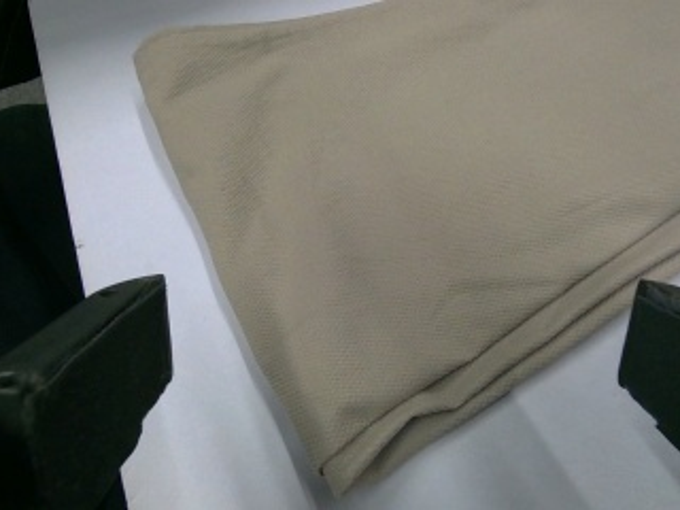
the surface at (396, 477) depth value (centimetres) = 12
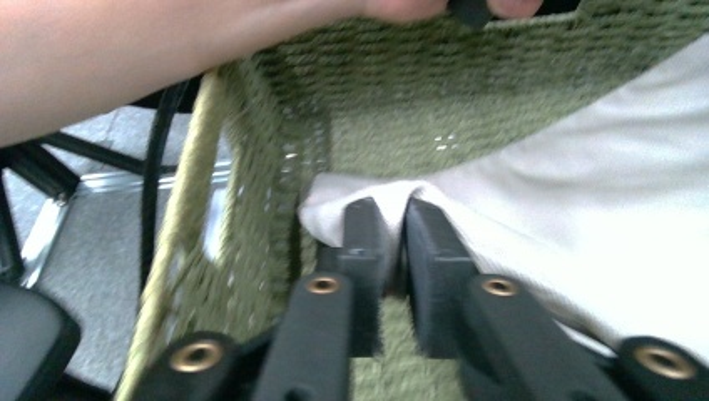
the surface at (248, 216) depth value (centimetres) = 21
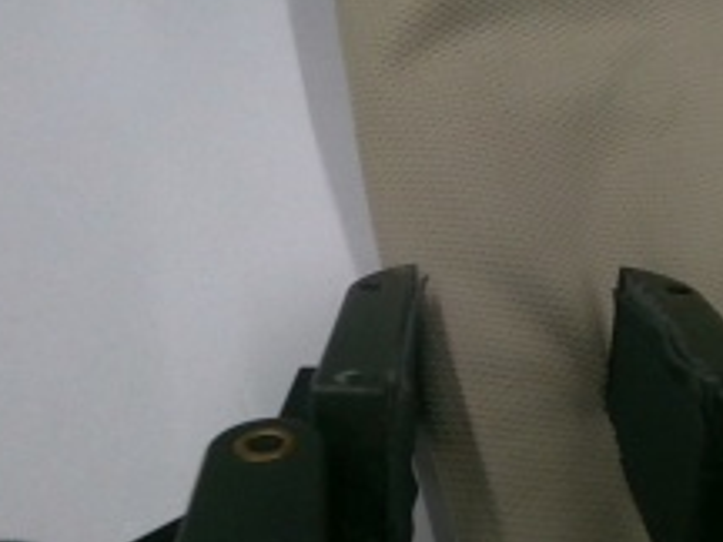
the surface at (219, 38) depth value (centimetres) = 14
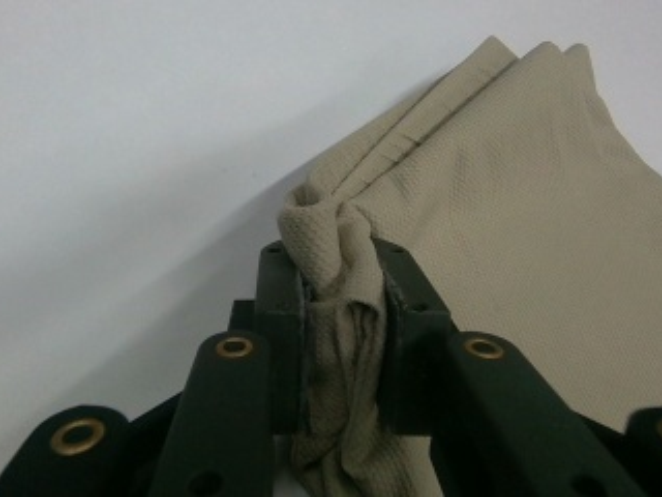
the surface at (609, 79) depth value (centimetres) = 20
